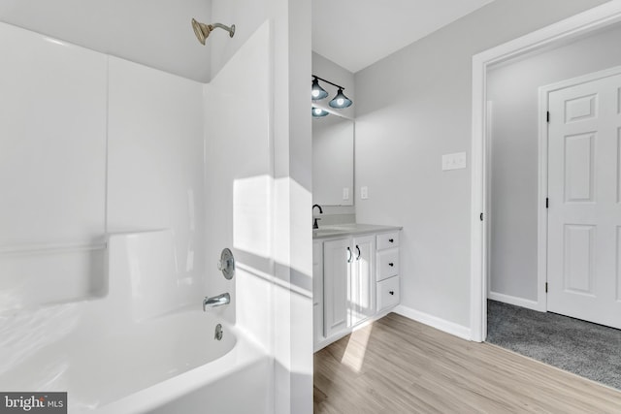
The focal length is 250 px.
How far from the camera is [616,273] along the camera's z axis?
83.0 inches

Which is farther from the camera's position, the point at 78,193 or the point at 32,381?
the point at 78,193

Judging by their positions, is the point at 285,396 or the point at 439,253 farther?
the point at 439,253

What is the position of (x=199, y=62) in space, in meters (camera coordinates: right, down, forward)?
(-0.75, -0.97, 1.71)

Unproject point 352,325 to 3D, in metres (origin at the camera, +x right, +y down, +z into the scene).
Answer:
(0.32, 0.89, 1.90)

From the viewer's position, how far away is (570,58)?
7.62 feet

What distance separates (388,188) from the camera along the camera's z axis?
2.51 m

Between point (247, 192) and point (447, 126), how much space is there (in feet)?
5.76

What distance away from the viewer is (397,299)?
2336mm

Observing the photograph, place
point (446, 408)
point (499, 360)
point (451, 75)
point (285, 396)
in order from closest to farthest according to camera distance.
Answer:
point (285, 396) < point (446, 408) < point (499, 360) < point (451, 75)

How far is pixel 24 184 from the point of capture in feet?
3.80

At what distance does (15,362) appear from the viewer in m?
1.04

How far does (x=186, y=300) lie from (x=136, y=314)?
0.88 ft

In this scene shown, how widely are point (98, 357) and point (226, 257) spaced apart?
73 centimetres

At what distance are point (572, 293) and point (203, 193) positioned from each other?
128 inches

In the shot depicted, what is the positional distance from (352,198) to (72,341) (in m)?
2.35

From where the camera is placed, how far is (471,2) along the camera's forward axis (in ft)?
6.05

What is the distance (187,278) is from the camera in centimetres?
160

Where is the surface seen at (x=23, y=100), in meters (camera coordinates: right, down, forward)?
(-1.31, -0.49, 1.15)

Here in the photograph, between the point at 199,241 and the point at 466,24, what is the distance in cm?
255

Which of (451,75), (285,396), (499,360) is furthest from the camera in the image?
(451,75)

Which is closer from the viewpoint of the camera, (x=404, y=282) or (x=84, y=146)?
(x=84, y=146)

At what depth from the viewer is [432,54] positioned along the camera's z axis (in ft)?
7.13
